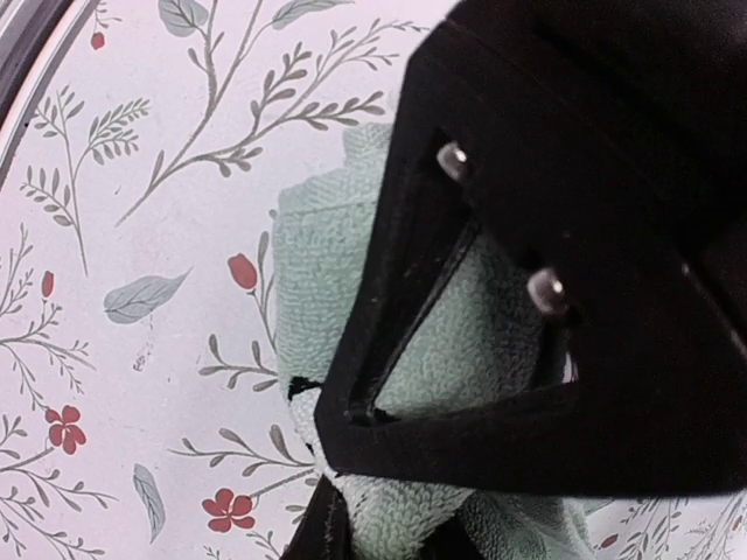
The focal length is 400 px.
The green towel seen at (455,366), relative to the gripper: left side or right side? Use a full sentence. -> From the hand's current position, the green towel seen at (455,366) is to the right.
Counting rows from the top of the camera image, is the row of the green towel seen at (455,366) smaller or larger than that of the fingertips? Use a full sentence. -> The row number is smaller for the green towel seen at (455,366).
